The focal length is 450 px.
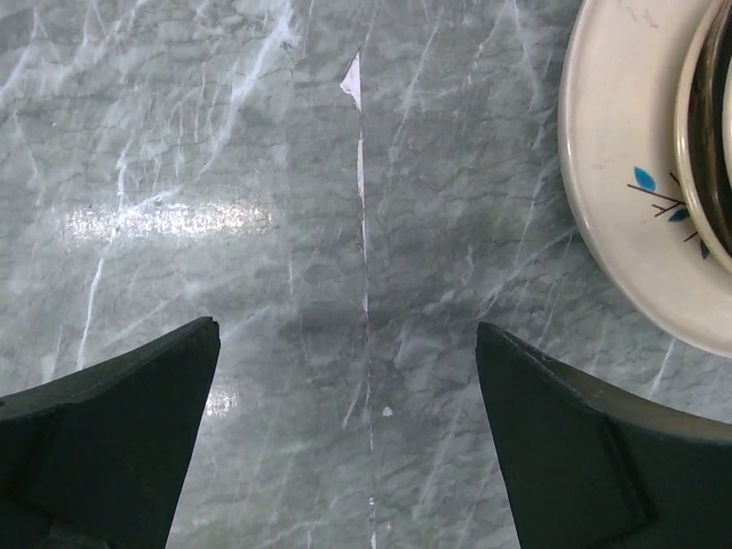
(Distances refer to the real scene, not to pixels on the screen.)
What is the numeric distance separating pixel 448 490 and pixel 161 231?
19.3 cm

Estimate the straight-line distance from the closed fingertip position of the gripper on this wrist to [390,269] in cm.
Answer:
7.6

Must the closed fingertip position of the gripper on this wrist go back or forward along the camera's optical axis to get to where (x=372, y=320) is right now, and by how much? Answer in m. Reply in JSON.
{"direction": "forward", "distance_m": 0.072}

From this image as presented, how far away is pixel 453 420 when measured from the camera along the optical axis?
0.757 ft

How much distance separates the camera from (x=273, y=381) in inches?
8.52

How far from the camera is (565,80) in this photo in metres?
0.172

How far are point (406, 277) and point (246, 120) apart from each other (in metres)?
0.106

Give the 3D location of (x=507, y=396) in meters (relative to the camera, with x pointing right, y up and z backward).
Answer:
(0.038, -0.031, -0.118)

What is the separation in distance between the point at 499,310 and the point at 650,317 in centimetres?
6.7

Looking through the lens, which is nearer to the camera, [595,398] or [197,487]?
[595,398]

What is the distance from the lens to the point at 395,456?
0.228 m

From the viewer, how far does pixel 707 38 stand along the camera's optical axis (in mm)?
160

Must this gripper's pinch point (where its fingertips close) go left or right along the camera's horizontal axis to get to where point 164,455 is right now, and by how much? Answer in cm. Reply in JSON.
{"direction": "left", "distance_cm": 4.3}

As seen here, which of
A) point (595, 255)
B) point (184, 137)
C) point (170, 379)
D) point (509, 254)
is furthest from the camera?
point (509, 254)

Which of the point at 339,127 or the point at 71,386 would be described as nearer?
the point at 71,386

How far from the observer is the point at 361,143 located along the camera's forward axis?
214 mm

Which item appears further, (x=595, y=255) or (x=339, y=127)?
(x=339, y=127)

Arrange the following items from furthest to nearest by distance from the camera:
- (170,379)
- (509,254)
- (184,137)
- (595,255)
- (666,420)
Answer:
(509,254), (184,137), (595,255), (170,379), (666,420)

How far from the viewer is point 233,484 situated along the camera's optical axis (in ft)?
0.714

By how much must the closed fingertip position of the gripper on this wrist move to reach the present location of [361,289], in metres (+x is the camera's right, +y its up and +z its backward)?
(0.005, 0.012, -0.070)

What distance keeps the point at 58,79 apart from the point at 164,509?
0.187 m

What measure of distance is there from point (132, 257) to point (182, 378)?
0.353ft

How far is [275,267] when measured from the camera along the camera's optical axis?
0.213 m

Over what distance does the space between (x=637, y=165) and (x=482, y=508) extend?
0.606 ft

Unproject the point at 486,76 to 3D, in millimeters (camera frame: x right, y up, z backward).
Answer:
(60, 99, -220)

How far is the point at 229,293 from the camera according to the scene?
211 millimetres

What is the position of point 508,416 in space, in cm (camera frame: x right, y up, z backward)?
(3.8, -3.7, -11.7)
